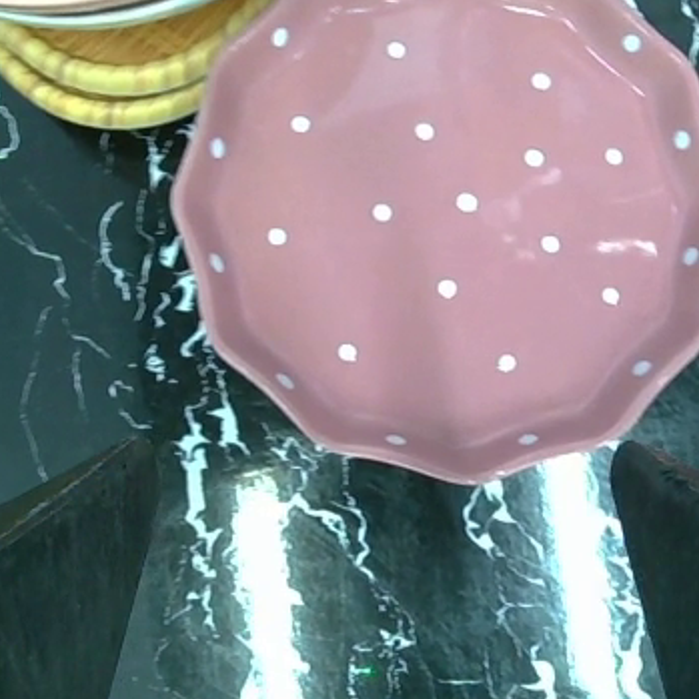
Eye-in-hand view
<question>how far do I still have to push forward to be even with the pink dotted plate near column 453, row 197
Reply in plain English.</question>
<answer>It's 150 mm.</answer>
